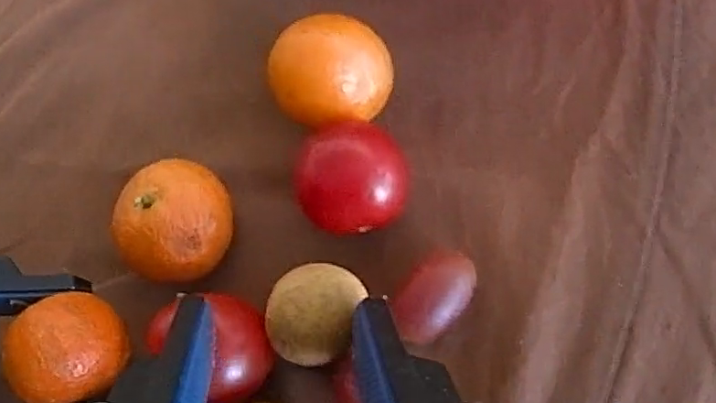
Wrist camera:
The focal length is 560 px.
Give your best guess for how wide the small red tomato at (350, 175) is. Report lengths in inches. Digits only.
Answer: 1.2
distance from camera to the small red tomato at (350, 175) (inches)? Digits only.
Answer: 5.5
